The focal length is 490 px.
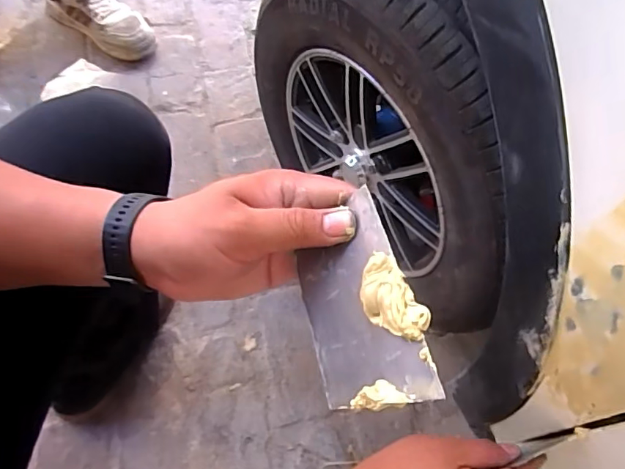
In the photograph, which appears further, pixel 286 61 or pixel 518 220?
pixel 286 61

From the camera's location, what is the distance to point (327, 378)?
28.0 cm

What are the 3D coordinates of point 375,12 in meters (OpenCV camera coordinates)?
(0.064, -0.224, 0.500)

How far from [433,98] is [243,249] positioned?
29.9cm

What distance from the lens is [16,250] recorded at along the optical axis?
0.326m

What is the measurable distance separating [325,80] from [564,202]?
0.446m

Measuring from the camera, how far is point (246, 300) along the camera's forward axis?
36.16 inches

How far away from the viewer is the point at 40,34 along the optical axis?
1140 millimetres

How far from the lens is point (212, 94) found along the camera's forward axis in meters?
1.129

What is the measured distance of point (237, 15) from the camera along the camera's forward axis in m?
1.242

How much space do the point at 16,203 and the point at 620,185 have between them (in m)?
0.374

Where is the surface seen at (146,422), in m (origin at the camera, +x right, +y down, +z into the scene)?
(-0.268, 0.303, 0.798)

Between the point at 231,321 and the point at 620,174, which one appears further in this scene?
the point at 231,321

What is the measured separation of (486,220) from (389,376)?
1.014 ft

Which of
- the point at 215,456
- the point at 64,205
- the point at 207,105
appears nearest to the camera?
the point at 64,205

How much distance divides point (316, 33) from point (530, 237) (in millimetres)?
386

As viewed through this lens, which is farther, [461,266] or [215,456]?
[215,456]

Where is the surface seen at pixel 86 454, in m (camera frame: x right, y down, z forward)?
(-0.354, 0.344, 0.773)

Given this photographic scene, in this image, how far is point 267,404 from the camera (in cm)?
84.2

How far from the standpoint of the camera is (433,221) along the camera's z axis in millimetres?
642

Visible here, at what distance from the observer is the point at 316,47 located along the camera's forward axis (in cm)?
65.0

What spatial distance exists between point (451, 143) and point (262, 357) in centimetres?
53.8

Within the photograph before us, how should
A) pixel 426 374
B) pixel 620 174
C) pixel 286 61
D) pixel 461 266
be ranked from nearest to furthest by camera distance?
pixel 426 374, pixel 620 174, pixel 461 266, pixel 286 61
